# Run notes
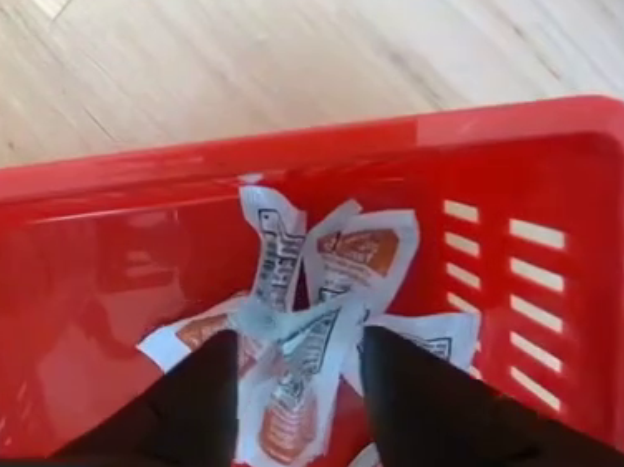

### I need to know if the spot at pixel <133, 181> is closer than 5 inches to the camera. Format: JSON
{"answer": true}

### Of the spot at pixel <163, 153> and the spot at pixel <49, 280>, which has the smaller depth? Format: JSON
{"answer": "spot at pixel <163, 153>"}

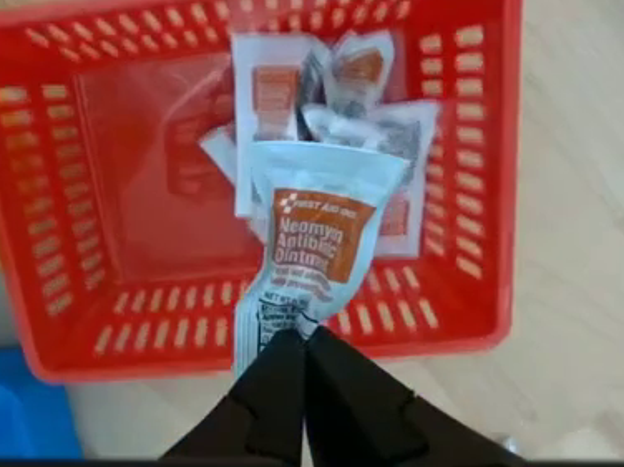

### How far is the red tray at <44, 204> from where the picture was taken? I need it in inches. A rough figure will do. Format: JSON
{"answer_in": 7}

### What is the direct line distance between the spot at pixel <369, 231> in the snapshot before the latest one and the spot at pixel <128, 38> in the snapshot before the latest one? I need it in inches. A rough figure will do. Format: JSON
{"answer_in": 3}

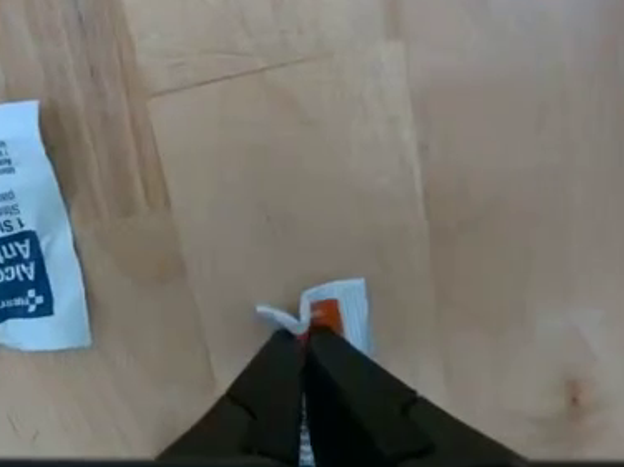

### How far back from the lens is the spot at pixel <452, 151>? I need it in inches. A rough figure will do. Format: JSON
{"answer_in": 4}

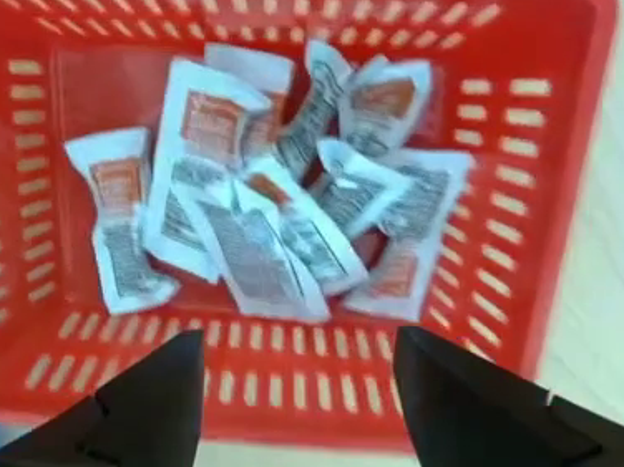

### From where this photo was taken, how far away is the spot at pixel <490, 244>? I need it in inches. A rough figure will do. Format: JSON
{"answer_in": 6}

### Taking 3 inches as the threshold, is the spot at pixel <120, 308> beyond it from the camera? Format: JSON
{"answer": true}

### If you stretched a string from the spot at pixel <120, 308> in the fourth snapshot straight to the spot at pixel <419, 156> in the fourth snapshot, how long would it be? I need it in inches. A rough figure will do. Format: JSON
{"answer_in": 4}

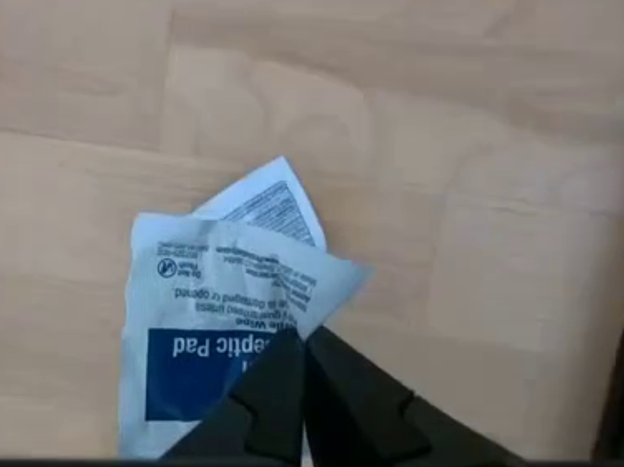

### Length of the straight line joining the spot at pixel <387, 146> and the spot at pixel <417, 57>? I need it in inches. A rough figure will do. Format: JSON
{"answer_in": 1}

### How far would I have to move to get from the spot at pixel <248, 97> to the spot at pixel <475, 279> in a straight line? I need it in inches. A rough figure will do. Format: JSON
{"answer_in": 4}

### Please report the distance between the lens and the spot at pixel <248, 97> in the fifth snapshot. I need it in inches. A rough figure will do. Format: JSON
{"answer_in": 7}

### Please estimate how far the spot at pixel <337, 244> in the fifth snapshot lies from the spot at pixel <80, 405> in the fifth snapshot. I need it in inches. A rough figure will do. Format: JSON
{"answer_in": 4}

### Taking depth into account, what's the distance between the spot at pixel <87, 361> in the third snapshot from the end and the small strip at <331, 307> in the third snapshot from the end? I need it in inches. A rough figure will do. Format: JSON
{"answer_in": 2}

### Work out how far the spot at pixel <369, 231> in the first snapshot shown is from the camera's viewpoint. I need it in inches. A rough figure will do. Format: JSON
{"answer_in": 5}

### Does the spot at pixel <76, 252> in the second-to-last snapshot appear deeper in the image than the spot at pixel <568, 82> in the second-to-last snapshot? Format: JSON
{"answer": true}

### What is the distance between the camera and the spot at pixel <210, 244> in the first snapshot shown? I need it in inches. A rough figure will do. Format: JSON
{"answer_in": 5}

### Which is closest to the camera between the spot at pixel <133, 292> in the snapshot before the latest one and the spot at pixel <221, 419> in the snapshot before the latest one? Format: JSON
{"answer": "spot at pixel <221, 419> in the snapshot before the latest one"}

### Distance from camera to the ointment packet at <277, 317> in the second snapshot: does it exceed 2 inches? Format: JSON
{"answer": true}

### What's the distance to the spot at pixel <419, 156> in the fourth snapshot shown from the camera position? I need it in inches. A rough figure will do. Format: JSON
{"answer_in": 6}

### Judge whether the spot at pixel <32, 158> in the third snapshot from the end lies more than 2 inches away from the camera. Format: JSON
{"answer": true}

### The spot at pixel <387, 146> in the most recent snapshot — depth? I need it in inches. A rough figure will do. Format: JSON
{"answer_in": 7}

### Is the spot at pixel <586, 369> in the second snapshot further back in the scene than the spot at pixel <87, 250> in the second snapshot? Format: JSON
{"answer": true}

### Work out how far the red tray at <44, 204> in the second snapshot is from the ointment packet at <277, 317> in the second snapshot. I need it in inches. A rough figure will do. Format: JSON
{"answer_in": 4}

